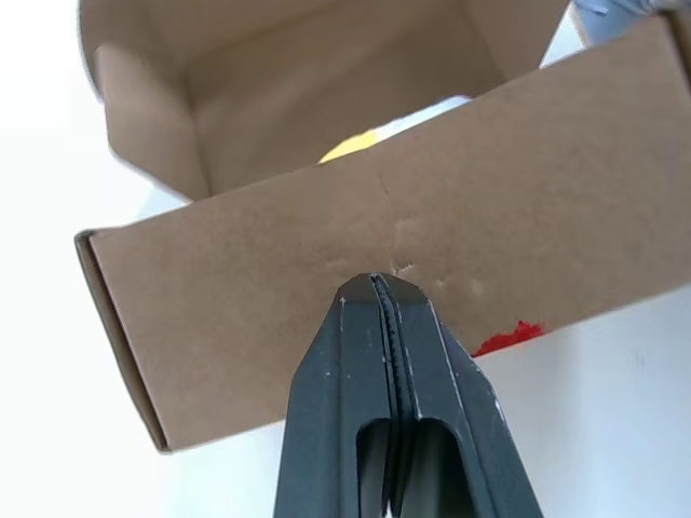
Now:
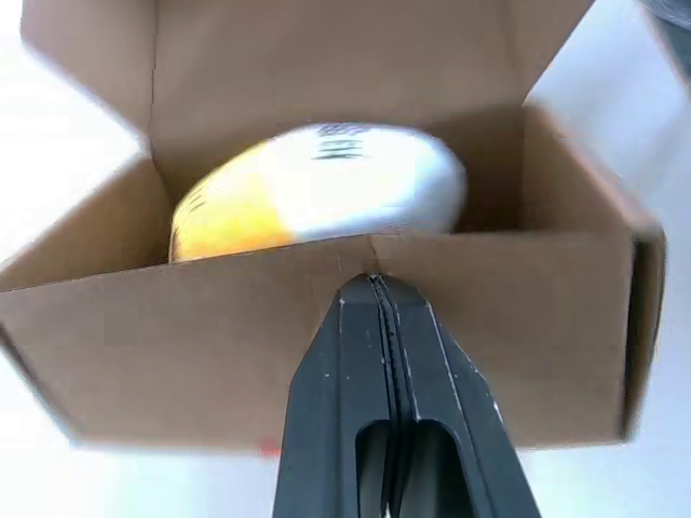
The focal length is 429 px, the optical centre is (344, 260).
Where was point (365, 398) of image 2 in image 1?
on the gripper
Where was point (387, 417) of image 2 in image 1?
on the gripper
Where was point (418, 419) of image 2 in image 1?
on the gripper
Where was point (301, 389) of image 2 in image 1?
on the gripper
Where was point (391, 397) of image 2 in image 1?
on the gripper
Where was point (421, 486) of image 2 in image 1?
on the gripper
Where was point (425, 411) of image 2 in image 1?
on the gripper
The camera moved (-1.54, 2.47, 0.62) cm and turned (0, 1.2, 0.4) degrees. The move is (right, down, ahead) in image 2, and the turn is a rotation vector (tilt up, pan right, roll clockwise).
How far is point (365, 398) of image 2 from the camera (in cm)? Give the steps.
In image 1: it moves with the camera, so can't triangulate
Depth by eye ≈ 5.9 cm
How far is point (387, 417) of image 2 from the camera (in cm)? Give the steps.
In image 1: it moves with the camera, so can't triangulate
Depth by eye ≈ 5.7 cm
